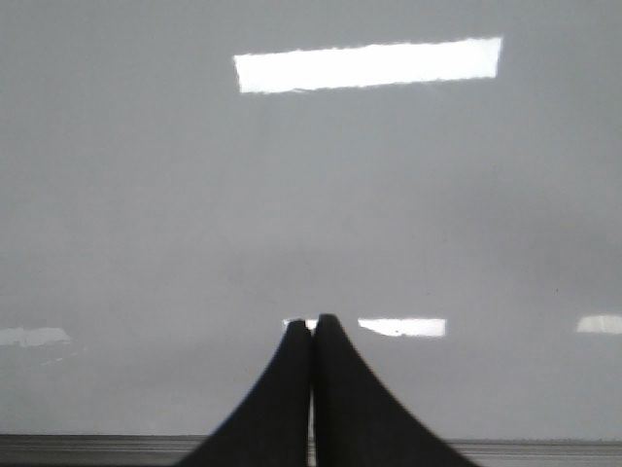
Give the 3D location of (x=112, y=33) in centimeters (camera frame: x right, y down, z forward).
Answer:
(-14.4, -13.5, 34.1)

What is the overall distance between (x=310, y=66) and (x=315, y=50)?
0.012m

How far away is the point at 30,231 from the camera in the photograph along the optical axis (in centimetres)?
33.6

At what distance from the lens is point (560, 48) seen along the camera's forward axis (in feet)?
1.066

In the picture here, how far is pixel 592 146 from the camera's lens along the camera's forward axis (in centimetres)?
32.0

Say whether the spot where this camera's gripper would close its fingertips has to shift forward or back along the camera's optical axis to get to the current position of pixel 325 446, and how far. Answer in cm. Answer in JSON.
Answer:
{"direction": "back", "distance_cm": 3.3}

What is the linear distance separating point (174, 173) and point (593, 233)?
0.285m

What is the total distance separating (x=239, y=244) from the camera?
0.328 metres

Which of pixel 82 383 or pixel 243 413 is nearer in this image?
pixel 243 413

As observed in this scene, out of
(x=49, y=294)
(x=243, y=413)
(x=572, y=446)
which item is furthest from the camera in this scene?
(x=49, y=294)

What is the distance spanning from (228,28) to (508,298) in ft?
0.872

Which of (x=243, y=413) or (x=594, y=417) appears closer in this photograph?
(x=243, y=413)

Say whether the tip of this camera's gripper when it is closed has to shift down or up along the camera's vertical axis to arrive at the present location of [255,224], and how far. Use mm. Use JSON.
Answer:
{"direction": "up", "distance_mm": 31}

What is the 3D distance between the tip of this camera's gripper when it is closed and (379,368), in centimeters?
21.5

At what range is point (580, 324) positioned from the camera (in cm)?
31.2

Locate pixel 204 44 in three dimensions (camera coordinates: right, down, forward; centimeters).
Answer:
(-7.8, -12.6, 33.7)

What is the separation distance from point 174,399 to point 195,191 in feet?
0.464

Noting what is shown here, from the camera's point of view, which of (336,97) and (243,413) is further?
(336,97)

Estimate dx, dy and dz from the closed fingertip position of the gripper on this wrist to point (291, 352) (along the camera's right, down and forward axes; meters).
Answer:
(-0.005, -0.006, -0.022)

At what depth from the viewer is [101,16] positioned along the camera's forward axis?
0.342m

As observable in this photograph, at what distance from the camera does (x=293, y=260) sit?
32.5 cm

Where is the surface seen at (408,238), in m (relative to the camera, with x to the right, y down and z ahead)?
(0.064, 0.010, 0.323)

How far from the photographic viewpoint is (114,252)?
1.087 feet

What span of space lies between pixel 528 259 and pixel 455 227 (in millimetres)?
51

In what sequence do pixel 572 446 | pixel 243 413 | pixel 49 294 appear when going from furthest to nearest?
pixel 49 294 > pixel 572 446 > pixel 243 413

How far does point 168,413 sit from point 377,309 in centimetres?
15.6

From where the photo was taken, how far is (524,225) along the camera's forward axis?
1.048 ft
